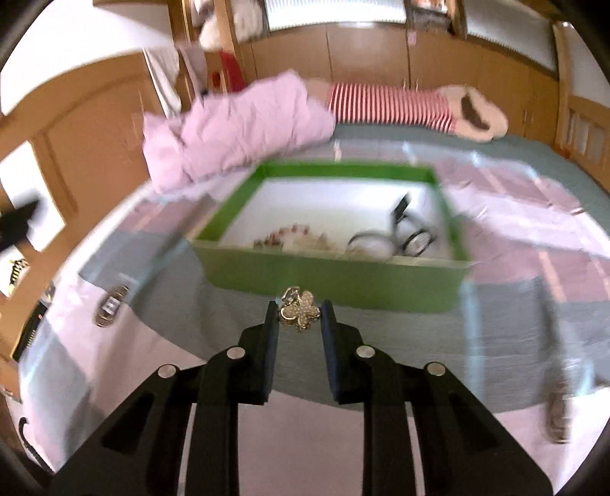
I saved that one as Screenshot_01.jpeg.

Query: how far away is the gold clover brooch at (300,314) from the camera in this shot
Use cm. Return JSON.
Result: {"value_cm": 11.7}
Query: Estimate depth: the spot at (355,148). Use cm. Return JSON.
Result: {"value_cm": 57.5}
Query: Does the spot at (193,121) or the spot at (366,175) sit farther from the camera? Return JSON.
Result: {"value": "spot at (193,121)"}
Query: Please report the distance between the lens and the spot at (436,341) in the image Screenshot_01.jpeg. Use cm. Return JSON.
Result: {"value_cm": 18.4}
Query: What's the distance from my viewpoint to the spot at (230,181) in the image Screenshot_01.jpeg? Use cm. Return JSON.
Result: {"value_cm": 50.7}
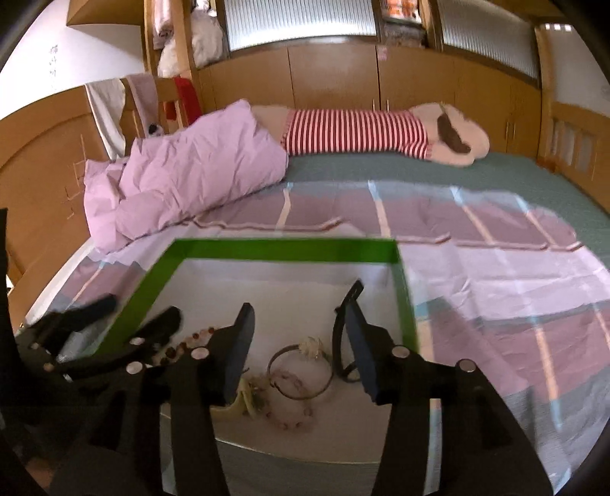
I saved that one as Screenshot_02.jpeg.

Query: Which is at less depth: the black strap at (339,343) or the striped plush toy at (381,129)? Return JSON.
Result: {"value": "black strap"}
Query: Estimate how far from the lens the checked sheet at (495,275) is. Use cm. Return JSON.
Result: {"value_cm": 25.2}
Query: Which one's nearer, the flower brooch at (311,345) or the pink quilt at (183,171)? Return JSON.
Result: {"value": "flower brooch"}
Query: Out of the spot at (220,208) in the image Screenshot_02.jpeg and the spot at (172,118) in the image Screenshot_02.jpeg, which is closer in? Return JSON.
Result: {"value": "spot at (220,208) in the image Screenshot_02.jpeg"}
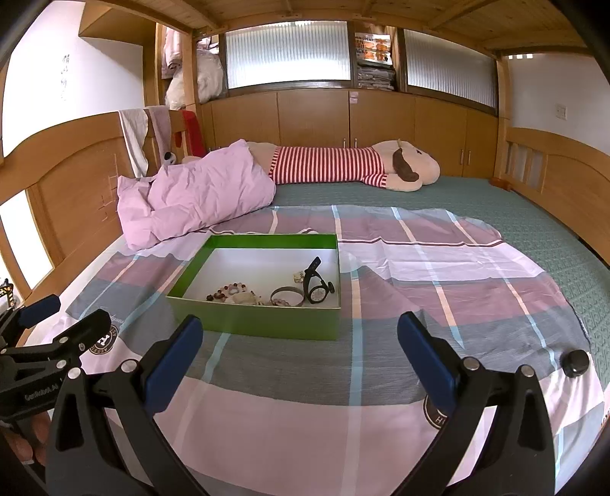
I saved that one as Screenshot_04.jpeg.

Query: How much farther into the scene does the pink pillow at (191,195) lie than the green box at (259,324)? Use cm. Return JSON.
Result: {"value_cm": 32.5}
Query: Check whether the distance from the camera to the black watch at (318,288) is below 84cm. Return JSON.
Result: {"value": true}
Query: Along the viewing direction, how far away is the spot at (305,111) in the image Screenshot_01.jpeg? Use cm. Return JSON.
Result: {"value_cm": 57.0}
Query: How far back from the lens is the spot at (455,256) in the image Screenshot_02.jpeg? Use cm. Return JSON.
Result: {"value_cm": 29.3}
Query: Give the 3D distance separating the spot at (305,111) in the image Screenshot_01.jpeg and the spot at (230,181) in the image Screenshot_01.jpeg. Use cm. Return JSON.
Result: {"value_cm": 29.0}
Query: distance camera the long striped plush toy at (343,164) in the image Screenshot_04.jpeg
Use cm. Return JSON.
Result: {"value_cm": 101.0}
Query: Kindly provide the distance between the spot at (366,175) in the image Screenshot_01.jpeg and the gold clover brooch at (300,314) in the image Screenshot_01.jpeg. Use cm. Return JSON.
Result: {"value_cm": 27.9}
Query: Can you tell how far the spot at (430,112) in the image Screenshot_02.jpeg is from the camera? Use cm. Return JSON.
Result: {"value_cm": 66.8}
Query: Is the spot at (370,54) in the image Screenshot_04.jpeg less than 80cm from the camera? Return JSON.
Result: {"value": false}
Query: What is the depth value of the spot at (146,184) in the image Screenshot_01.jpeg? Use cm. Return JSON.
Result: {"value_cm": 56.6}
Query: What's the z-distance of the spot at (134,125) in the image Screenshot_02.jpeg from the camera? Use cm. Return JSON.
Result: {"value_cm": 56.4}
